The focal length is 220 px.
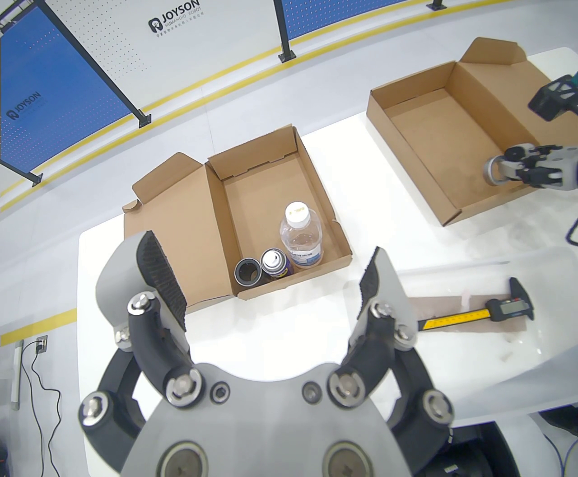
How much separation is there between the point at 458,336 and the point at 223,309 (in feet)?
1.381

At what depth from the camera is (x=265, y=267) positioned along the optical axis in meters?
0.345

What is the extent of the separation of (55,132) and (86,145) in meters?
0.276

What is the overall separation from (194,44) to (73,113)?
1.281 m

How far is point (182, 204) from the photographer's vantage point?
0.486 metres

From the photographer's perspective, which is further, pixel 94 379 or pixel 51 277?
pixel 51 277

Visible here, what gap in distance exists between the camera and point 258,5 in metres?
1.551

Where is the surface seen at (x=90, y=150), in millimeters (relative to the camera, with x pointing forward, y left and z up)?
(2123, 1885, 944)

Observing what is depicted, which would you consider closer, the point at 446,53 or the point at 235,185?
the point at 235,185

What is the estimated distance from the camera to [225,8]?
1.516 meters

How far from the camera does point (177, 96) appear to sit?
2043 millimetres

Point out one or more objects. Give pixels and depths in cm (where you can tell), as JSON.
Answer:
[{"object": "black cylinder", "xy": [246, 273], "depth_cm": 38.7}, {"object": "clear bottle", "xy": [301, 237]}, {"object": "ring", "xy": [494, 170]}, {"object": "spray can", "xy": [272, 262], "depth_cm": 34.0}]

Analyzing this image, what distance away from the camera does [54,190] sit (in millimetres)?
2071

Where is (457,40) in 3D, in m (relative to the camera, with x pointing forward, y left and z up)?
(1.566, -1.506, 1.644)

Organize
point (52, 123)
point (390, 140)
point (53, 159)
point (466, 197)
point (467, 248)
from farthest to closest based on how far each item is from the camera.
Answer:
point (53, 159) > point (52, 123) > point (390, 140) > point (466, 197) > point (467, 248)

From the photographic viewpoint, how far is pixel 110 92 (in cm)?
180.7

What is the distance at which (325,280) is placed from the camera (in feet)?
1.366

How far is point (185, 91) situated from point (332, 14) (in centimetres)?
147.7
